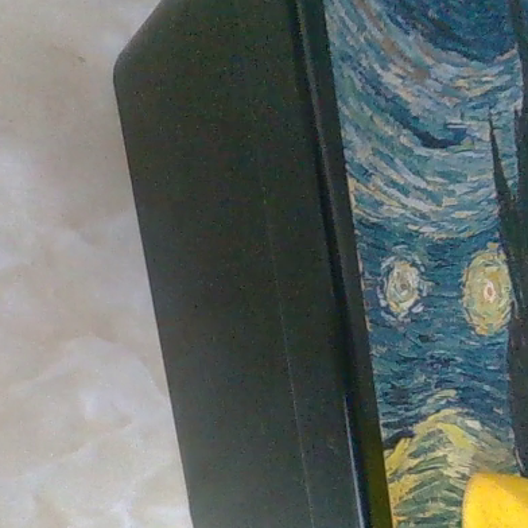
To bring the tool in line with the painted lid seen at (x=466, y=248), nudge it right.
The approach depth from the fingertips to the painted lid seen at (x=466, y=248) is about 0.016 metres.
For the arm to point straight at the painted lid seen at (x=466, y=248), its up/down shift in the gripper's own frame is 0.041 metres up.
